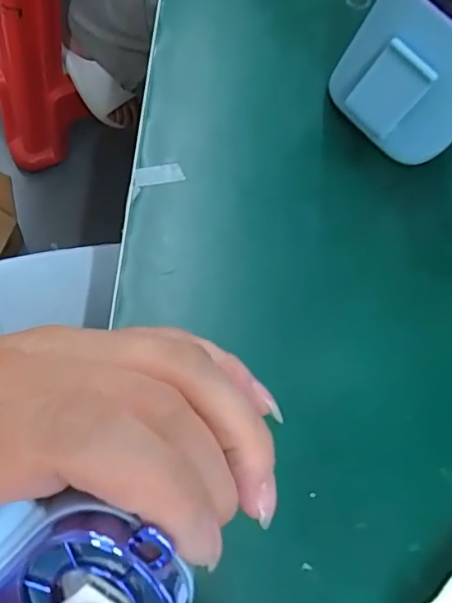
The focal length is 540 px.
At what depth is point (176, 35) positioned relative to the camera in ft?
0.970

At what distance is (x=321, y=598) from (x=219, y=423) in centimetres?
12.8

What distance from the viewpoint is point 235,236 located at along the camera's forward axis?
27.5cm

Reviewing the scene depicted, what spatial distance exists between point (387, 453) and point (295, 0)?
0.254 m

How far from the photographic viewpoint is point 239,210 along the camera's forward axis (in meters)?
0.279

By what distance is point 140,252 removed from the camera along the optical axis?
0.255 m

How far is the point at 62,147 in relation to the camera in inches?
40.46

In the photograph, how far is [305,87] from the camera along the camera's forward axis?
12.30 inches

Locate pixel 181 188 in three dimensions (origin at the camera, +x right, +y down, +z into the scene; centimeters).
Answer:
(-2.6, -5.7, 27.2)

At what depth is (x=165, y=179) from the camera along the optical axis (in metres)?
0.270

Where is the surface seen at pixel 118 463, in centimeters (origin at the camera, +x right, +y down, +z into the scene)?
(-2.2, 3.2, 10.5)

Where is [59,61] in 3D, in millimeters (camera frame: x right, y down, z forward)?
(-292, -412, 883)

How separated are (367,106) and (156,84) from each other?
0.338 feet

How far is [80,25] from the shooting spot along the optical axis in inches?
32.72

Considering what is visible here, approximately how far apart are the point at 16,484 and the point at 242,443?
0.060m

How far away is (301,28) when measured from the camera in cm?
32.7
